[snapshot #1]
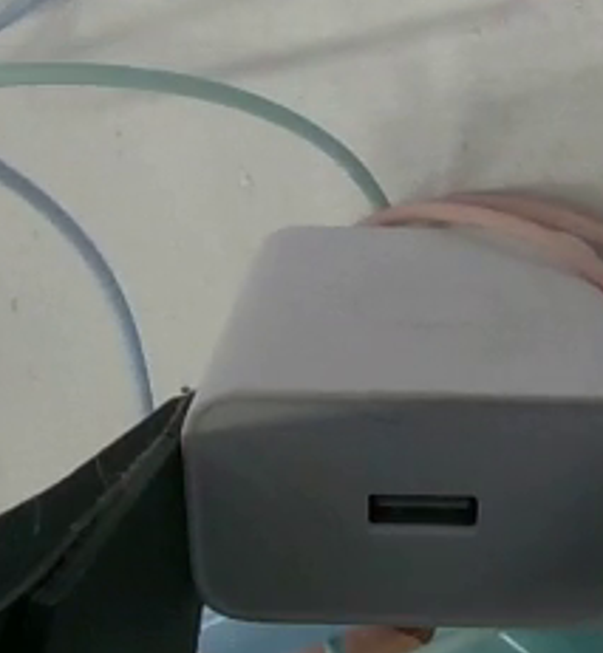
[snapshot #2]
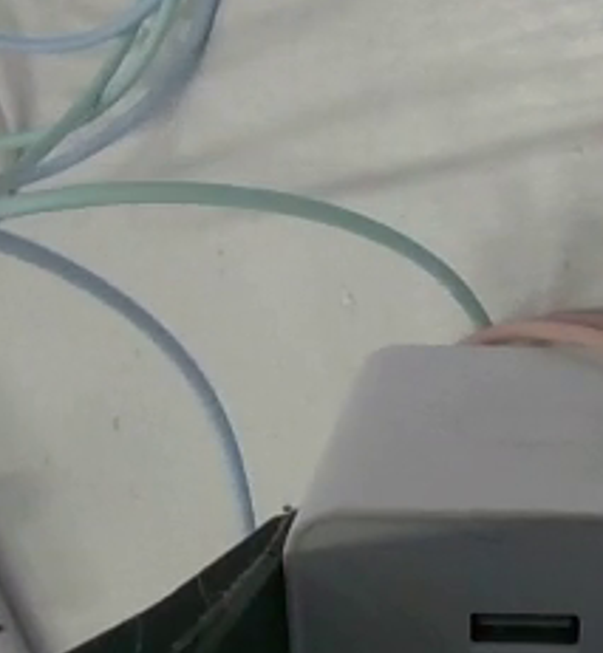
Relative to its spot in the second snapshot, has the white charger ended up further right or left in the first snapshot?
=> left
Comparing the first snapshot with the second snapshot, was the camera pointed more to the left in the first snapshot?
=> no
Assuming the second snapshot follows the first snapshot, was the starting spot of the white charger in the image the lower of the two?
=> no
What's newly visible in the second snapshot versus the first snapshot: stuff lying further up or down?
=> up
